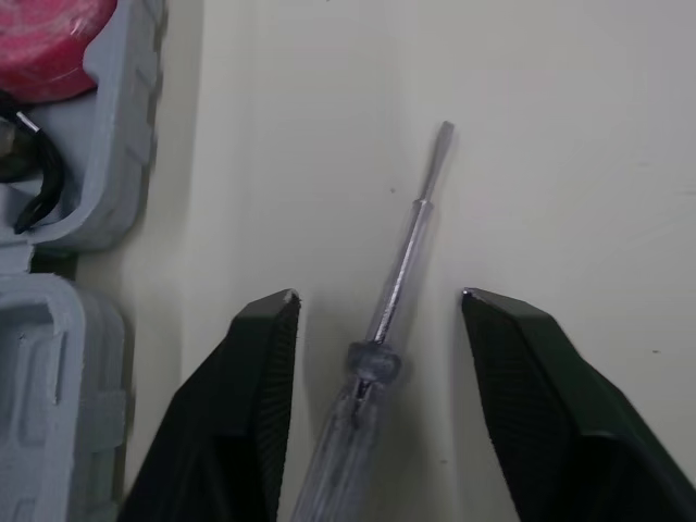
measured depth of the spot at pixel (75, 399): 0.09 meters.
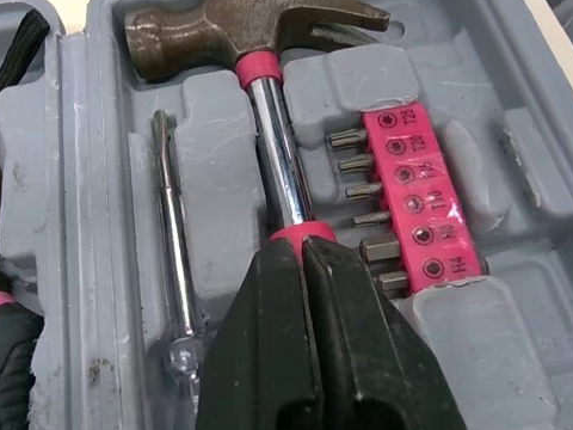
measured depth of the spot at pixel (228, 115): 0.12 meters.
